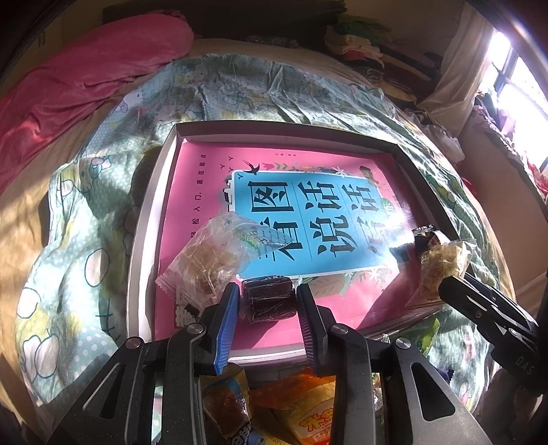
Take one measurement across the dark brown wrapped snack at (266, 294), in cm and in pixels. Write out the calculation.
Actual size ≈ 2.8 cm
Opposite edges: (265, 276), (269, 321)
Apparent size = √((269 − 265)² + (321 − 276)²) = 45 px
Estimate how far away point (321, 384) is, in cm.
7.9
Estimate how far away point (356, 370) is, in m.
0.056
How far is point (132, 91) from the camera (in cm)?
27.3
